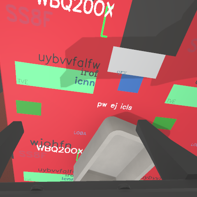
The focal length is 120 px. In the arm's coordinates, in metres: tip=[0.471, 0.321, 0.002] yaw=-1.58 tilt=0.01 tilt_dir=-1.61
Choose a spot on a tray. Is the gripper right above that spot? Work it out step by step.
Tray: pixel (115, 155)
Going straight down, the gripper lands at: (79, 95)
Gap right in the image ≈ 0.057 m
Gap up in the image ≈ -0.104 m
Image right, in the arm's axes = (cos(yaw), sin(yaw)) = (cos(-1.58), sin(-1.58)) = (-0.009, -1.000)
Image up, in the arm's axes = (-sin(yaw), cos(yaw)) = (1.000, -0.009)
Move = gap right × image right + gap up × image up = 0.057 × (-0.009, -1.000) + (-0.104) × (1.000, -0.009) = (-0.105, -0.056) m
Target = tip + move = (0.471, 0.321) + (-0.105, -0.056) = (0.366, 0.265) m
Distance to move = √((-0.105)² + (-0.056)²) = 0.119 m
Lined up (within 0.02 m)? 0.119 ≥ 0.02, so no
